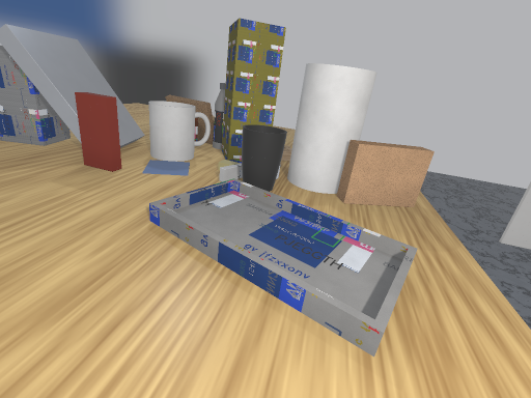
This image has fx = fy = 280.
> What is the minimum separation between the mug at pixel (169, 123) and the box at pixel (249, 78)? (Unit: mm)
31
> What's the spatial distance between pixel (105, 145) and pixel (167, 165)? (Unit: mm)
103
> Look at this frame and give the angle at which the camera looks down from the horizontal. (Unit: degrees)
23
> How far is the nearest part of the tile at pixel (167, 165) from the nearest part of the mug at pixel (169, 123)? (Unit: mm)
6
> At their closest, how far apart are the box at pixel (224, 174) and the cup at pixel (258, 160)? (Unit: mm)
14
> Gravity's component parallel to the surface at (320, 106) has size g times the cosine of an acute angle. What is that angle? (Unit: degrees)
0
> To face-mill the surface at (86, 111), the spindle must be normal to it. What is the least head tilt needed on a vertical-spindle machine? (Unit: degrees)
90
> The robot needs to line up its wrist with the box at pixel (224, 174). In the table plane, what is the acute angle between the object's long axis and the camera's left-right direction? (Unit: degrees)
51
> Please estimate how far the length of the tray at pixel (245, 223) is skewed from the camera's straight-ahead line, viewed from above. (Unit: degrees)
57
